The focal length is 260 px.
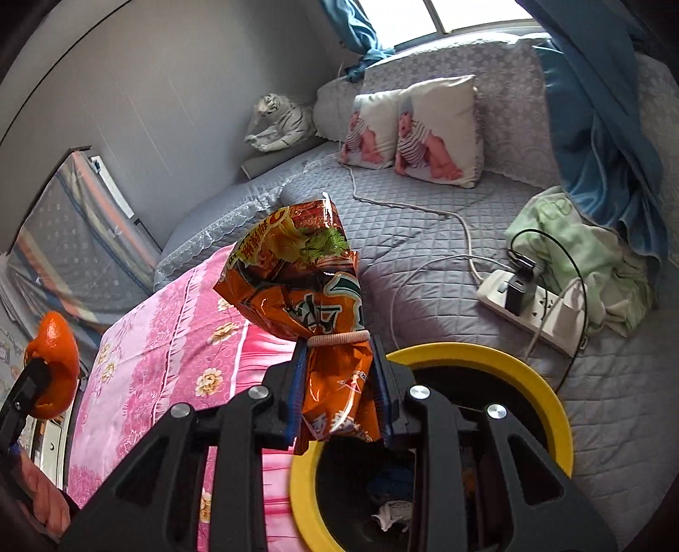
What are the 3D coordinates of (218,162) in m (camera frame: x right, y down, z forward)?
(-1.090, -1.024, 2.014)

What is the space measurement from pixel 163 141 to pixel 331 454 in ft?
8.35

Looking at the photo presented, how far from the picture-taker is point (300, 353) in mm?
103

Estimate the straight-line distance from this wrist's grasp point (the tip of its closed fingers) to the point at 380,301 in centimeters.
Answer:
43.7

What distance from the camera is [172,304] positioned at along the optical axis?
1.726 feet

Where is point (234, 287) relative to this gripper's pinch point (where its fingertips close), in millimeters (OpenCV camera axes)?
(-61, -30, 11)

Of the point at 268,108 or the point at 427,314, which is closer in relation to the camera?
the point at 427,314

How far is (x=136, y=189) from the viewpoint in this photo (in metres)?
1.77

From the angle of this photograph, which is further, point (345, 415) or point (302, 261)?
point (302, 261)

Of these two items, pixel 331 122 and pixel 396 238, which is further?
pixel 331 122

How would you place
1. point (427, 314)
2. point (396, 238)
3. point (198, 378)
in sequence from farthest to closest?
point (396, 238), point (427, 314), point (198, 378)

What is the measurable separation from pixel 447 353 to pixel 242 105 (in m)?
2.45

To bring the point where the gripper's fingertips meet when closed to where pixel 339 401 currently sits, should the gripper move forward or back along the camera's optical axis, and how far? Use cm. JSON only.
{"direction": "back", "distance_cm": 3.6}

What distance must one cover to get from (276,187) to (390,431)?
5.085 ft

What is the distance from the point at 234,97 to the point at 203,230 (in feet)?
4.49

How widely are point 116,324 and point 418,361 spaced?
906 mm

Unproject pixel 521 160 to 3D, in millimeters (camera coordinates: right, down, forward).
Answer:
(560, -355, 600)

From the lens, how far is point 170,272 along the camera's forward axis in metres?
1.36

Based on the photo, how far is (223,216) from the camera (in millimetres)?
1394

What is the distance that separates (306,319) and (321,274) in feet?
0.07

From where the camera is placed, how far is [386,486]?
286 mm

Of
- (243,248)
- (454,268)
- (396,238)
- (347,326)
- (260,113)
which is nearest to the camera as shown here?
(347,326)

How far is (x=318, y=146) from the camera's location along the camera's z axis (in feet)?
6.38

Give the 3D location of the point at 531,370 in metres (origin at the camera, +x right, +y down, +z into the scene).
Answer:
(0.192, 0.094, 0.196)

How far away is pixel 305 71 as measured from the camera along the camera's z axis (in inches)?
73.21

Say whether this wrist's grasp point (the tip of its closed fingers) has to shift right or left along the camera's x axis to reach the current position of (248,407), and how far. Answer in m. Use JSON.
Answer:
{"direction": "left", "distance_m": 0.029}

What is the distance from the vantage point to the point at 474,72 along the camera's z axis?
0.60m
